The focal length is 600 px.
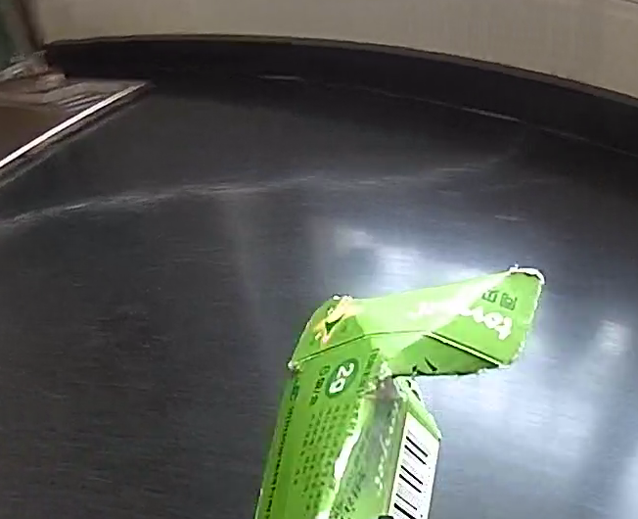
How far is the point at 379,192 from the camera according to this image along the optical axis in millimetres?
383

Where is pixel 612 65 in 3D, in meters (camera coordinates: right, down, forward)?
(0.213, -0.155, 0.396)

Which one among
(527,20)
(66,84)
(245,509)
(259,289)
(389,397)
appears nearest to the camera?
(389,397)

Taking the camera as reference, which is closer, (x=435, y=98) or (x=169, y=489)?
(x=169, y=489)

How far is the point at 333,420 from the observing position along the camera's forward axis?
0.115 metres

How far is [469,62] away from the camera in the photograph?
466 mm

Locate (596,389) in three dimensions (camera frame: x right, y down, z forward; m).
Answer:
(0.121, 0.051, 0.237)

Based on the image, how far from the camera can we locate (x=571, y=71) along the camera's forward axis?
0.422m

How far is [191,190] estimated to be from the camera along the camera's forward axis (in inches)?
16.35

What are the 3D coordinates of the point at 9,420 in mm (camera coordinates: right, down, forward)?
(-153, 72, 260)

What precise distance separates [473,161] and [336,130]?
11.5cm

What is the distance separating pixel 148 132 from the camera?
0.523 metres

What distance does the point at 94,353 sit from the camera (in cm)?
29.1

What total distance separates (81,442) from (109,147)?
0.332m

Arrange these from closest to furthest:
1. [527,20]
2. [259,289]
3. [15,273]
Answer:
[259,289] → [15,273] → [527,20]

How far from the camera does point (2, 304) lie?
342mm

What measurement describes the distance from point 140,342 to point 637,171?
0.346 m

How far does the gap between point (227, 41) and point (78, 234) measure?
1.022 ft

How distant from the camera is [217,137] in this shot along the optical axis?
48.5 cm

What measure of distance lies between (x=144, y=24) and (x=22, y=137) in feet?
0.663

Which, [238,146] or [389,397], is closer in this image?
[389,397]

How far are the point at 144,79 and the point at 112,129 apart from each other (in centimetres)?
11.2

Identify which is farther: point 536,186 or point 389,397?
point 536,186
